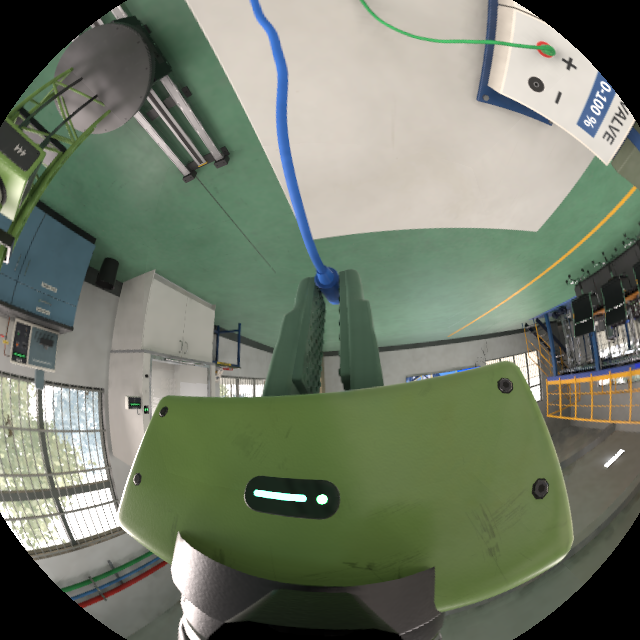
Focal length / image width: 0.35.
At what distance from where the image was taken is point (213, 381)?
105.43 inches

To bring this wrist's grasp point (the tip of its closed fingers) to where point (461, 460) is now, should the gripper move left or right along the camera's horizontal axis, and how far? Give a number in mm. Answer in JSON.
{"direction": "right", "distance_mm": 17}

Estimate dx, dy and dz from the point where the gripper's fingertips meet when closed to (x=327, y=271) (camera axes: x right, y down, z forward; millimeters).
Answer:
(-4, 5, -37)

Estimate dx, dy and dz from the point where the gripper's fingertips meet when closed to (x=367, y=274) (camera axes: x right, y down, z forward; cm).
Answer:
(51.4, -47.1, 226.0)

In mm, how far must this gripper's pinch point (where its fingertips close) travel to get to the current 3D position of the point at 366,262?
2126

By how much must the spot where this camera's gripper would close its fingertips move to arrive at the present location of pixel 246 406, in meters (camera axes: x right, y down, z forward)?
(-0.027, 0.050, -0.091)

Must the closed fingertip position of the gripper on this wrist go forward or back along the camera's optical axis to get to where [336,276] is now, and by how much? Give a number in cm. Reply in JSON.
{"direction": "back", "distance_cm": 2.8}

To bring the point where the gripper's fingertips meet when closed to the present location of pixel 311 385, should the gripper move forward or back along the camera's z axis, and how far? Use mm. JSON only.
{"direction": "back", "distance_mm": 62}

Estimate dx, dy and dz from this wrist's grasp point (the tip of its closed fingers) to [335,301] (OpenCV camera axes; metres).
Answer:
(0.001, 0.017, -0.007)

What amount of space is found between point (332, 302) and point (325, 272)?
3.6 centimetres

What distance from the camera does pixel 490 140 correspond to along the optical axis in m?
0.198

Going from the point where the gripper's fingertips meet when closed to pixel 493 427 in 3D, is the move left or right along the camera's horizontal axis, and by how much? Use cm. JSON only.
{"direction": "right", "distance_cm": 2.6}

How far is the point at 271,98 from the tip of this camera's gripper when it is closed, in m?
0.255

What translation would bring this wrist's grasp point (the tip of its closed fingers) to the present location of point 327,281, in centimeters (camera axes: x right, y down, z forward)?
(-0.4, 0.9, -3.1)

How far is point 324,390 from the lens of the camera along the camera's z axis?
762.0 centimetres

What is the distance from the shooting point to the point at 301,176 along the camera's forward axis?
0.316m

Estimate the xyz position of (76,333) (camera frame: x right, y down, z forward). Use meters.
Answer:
(-2.542, 0.141, 1.352)

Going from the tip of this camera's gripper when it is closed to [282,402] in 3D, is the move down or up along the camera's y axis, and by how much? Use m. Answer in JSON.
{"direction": "down", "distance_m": 0.048}
